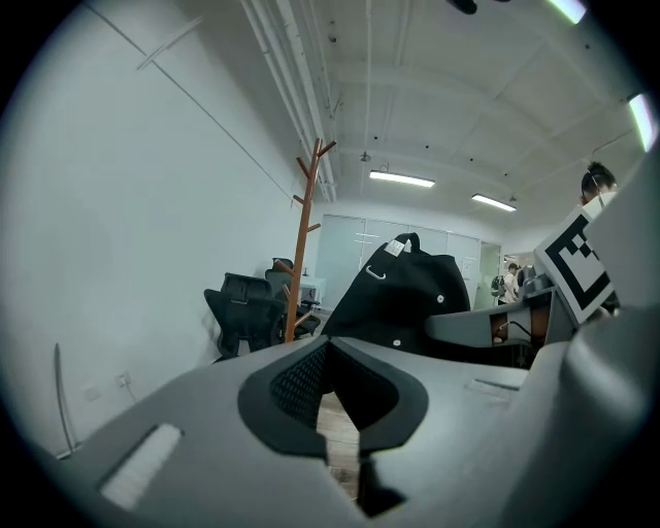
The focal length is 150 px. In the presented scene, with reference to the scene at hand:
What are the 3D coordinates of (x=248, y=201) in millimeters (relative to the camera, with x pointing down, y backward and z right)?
(-612, -1427, -836)

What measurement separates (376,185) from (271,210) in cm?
281.5

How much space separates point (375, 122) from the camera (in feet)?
7.022

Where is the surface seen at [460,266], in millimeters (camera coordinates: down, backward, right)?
(135, -3287, 3330)

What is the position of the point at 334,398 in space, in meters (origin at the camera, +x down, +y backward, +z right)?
(1.229, -1.123, 0.043)

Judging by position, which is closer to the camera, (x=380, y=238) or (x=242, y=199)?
(x=242, y=199)

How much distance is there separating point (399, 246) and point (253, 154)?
1.776 metres

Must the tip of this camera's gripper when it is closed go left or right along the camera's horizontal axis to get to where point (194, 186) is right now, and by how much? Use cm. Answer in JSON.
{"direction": "left", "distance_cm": 93.6}

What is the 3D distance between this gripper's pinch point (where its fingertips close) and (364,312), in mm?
59

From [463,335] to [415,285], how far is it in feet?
0.225

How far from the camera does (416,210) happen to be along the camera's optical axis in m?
3.453

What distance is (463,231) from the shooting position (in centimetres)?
329.1

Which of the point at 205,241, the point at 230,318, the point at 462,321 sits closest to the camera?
the point at 462,321

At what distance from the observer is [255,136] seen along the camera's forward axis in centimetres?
124.3

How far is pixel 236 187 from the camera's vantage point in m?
1.224

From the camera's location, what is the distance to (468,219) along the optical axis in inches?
128.34

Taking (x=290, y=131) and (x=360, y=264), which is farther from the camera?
(x=360, y=264)

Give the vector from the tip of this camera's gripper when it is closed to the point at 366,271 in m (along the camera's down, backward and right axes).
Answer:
(-0.042, -0.063, 0.034)

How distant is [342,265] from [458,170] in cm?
342.8

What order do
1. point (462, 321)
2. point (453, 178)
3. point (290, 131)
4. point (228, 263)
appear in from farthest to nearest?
point (453, 178) → point (290, 131) → point (228, 263) → point (462, 321)

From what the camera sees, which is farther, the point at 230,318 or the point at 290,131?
the point at 290,131

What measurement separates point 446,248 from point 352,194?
8.894 ft

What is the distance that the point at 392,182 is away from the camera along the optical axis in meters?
3.487

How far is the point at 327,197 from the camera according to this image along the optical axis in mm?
3483

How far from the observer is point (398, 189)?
11.432ft

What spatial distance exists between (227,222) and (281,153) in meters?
1.293

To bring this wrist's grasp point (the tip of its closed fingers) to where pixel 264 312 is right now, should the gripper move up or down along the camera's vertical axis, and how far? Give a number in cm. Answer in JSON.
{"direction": "down", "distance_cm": 27.1}
